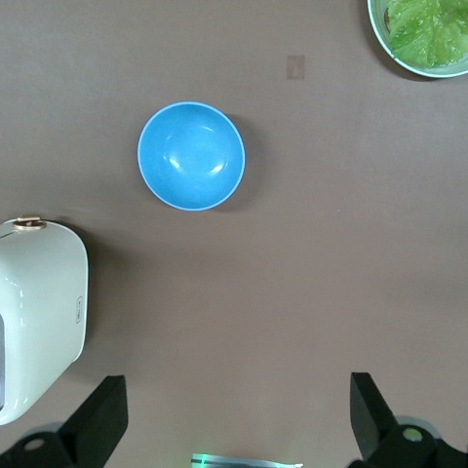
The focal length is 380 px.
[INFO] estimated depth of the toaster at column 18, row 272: 413 millimeters.
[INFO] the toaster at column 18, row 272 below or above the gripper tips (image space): Above.
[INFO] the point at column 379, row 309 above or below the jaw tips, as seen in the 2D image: Above.
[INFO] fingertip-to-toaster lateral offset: 262 millimeters left.
